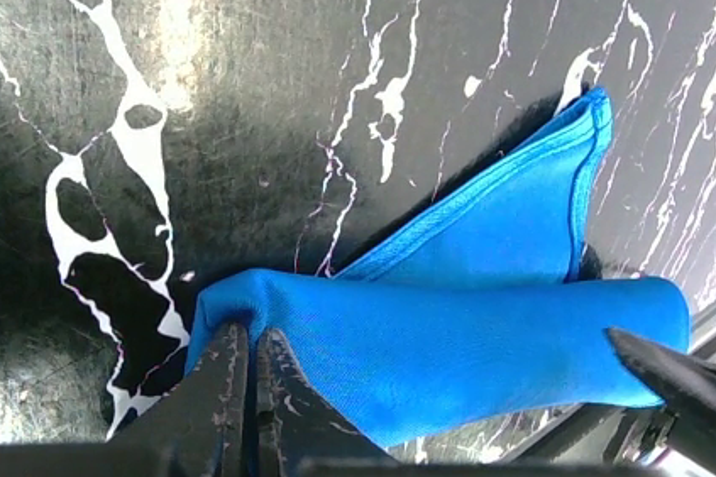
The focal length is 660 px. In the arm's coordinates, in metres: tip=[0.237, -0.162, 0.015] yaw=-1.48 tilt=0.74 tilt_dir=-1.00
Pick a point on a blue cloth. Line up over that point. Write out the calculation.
Blue cloth: at (459, 323)
Going straight down, the gripper lands at: (256, 338)
Offset right in the image ≈ 0.063 m
Offset up in the image ≈ -0.018 m, after correcting for the viewing angle (in raw pixels, the point is above the landing spot)
Image right, in the arm's axes = (cos(yaw), sin(yaw)) = (cos(-1.48), sin(-1.48)) = (0.091, -0.996)
Image up, in the arm's axes = (-sin(yaw), cos(yaw)) = (0.996, 0.091)
Move = offset right × image right + offset up × image up = 0.063 × (0.091, -0.996) + (-0.018) × (0.996, 0.091) = (-0.012, -0.064) m
Goal = tip + move = (0.237, -0.162) + (-0.012, -0.064) = (0.225, -0.226) m
Distance to move = √((-0.012)² + (-0.064)²) = 0.065 m
Lined up before the move (within 0.02 m)? 0.065 ≥ 0.02, so no
